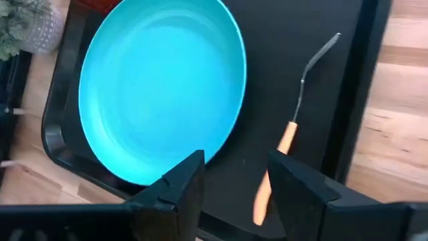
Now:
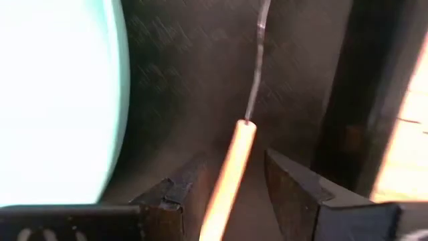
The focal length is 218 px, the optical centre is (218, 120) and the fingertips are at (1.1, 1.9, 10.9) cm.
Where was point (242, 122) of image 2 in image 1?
[292, 121]
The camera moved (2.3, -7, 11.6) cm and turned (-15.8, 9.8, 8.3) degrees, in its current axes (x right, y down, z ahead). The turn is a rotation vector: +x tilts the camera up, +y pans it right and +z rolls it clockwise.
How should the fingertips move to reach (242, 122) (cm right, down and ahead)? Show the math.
In image 1: (292, 121)
Lens distortion: small
Without the rotation = (292, 121) rotated by (15.8, -9.8, -8.3) degrees = (249, 52)
Disparity in y = 52 − 122 = -70 px
Pixels from centre = 52 − 120 = -68 px
Depth = (focal length × move down − pixels from centre × move ahead) ÷ disparity = (218 × (-7) − (-68) × 11.6) ÷ (-70) = (-1526 − (-788.8)) ÷ (-70) = -737.2 ÷ (-70) = 10.5 cm
Right of the camera = (x − centre x) × depth ÷ focal length = (242 − 218) × 10.5 ÷ 218 = 1.2 cm
Down from the camera = (y − centre y) × depth ÷ focal length = (122 − 120) × 10.5 ÷ 218 = 0.1 cm
Offset = (right, down, depth) − fingertips = (1.2, 0.1, 10.5) − (1.1, 1.9, 10.9) = (0.1, -1.8, -0.4) cm
If I closed now, would that point be between the fingertips? maybe
